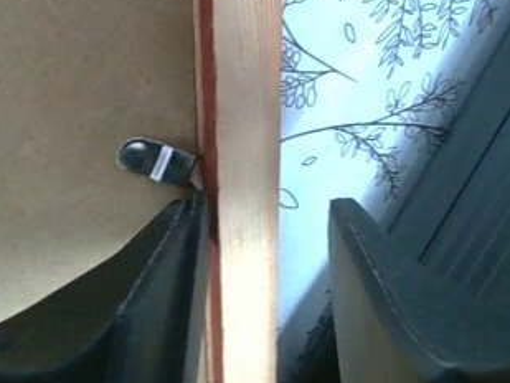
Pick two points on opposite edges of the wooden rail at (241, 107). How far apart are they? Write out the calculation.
True size: about 1.7 cm
Edges: (195, 106), (279, 108)
Apparent size = sqrt((279 - 195)^2 + (108 - 106)^2) = 84 px
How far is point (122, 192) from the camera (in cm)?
14.6
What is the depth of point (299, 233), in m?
0.186
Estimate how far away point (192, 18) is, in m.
0.137
